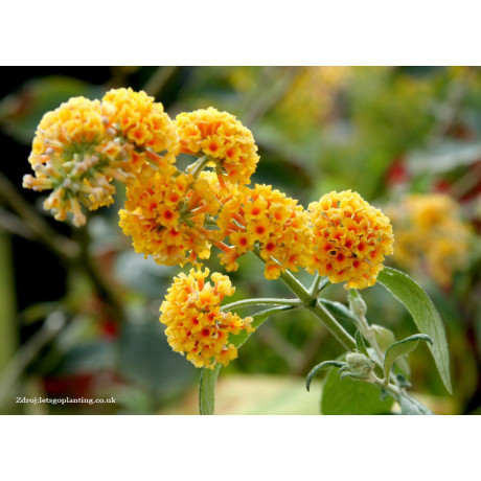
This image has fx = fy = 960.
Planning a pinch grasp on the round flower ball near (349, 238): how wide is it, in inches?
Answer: That'd be about 0.8 inches.
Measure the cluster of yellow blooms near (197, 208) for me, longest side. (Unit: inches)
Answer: I'd say 3.6 inches.
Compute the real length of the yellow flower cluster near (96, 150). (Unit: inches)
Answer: Looks like 1.5 inches.
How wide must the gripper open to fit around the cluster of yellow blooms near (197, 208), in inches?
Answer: Somewhere near 2.3 inches.
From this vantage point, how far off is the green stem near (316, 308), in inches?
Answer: 10.0 inches or so.
